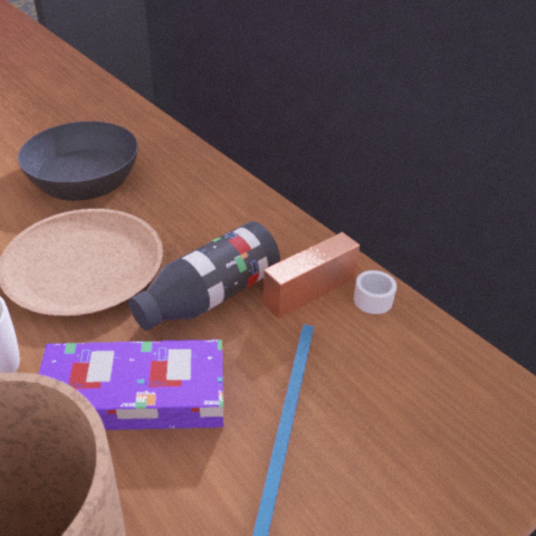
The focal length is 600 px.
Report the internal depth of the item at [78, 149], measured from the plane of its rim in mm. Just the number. 30
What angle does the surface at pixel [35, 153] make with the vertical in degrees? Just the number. 25
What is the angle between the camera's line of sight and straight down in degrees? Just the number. 49
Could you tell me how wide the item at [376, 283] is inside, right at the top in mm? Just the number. 27
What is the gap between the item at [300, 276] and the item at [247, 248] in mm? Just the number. 13
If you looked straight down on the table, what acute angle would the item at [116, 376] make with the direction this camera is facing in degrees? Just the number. 84
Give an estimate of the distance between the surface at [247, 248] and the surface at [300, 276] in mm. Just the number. 53
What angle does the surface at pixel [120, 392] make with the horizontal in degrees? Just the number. 0
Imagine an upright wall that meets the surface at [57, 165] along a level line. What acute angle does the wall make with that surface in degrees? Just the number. 90
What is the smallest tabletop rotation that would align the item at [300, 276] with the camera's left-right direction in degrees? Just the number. 38
